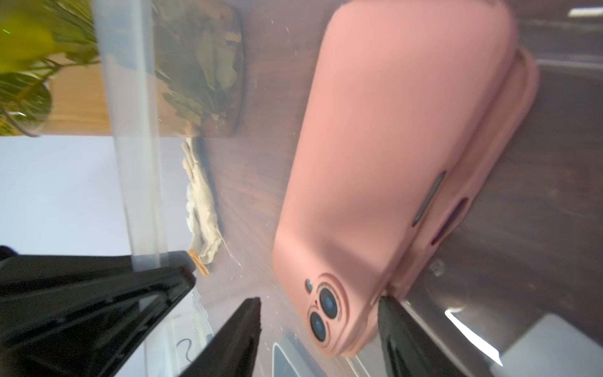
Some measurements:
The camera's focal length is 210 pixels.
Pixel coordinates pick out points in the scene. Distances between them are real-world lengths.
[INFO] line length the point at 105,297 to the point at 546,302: 7 inches
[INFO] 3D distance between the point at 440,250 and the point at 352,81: 3 inches
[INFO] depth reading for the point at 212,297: 16 inches
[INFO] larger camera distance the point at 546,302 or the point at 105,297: the point at 105,297
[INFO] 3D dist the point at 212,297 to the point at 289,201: 14 inches
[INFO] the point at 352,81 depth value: 3 inches
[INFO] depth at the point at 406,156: 3 inches
